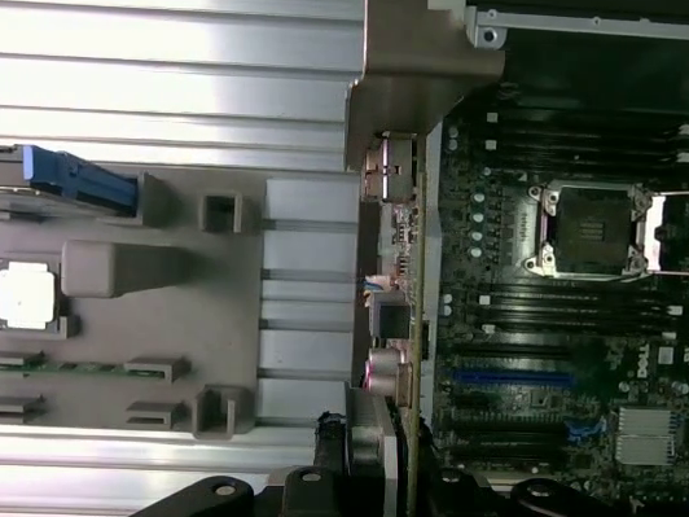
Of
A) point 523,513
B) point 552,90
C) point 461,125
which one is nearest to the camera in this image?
point 523,513

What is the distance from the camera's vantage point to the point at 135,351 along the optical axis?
1.312 feet

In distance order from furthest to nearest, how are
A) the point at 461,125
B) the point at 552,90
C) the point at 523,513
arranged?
1. the point at 461,125
2. the point at 552,90
3. the point at 523,513

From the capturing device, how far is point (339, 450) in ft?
0.411

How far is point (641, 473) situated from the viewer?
0.393 metres

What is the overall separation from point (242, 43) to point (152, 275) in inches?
7.88

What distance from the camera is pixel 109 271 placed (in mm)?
260

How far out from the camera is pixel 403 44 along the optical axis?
90 millimetres

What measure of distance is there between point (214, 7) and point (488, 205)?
0.263 metres

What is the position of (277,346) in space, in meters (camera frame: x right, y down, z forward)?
(-0.053, 0.071, 0.408)

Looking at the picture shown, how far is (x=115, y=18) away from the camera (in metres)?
0.406

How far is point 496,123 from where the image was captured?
0.386 meters

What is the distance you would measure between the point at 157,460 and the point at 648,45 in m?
0.433

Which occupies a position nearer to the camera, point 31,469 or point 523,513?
point 523,513

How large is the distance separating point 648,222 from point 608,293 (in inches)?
2.40

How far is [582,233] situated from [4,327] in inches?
17.61

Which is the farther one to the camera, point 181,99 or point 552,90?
point 181,99

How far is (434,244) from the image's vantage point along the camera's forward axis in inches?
9.43

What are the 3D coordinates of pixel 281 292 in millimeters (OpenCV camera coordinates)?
(-50, 27, 408)

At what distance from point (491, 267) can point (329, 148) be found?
15.7 cm

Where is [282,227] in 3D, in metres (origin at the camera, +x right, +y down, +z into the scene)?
(-0.049, -0.024, 0.408)

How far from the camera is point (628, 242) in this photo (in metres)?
0.390

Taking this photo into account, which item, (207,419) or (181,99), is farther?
(181,99)
